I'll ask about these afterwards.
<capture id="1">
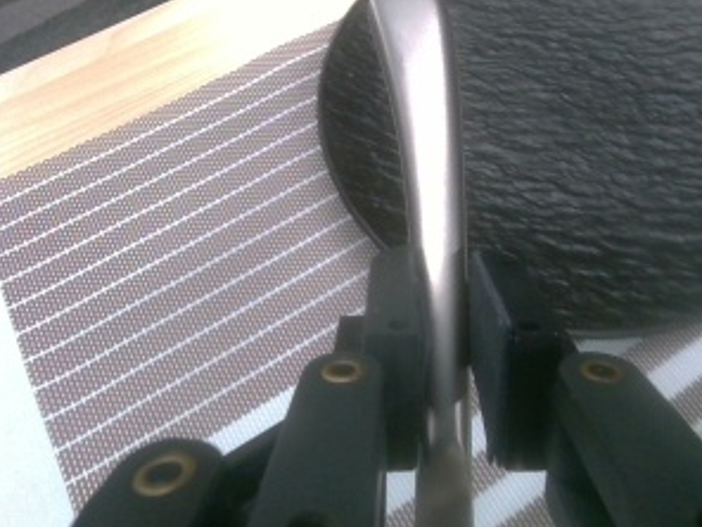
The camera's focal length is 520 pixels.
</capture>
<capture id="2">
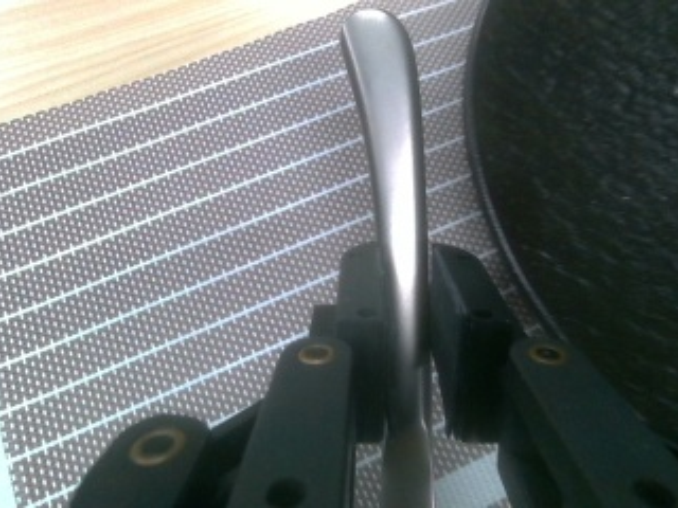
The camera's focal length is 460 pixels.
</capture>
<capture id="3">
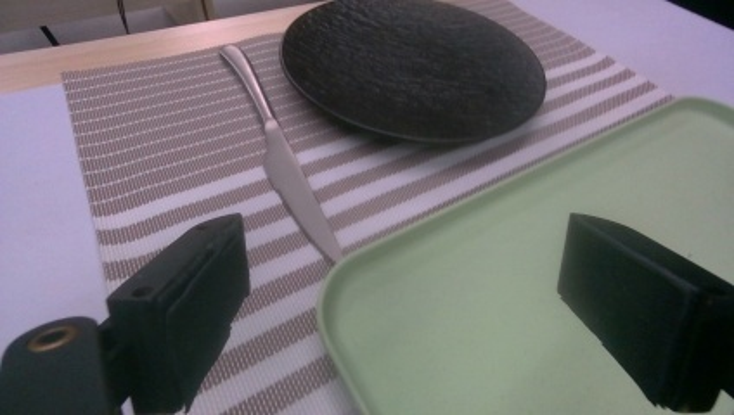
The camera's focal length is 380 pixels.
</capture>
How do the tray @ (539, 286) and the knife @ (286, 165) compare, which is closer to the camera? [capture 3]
The tray
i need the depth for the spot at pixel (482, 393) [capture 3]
16.4cm
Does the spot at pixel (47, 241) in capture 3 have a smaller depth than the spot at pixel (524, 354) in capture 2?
No
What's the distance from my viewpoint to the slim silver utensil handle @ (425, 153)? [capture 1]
9.7cm
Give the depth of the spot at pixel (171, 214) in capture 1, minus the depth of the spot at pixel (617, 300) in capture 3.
15.3cm
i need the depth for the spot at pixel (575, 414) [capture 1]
6.2cm
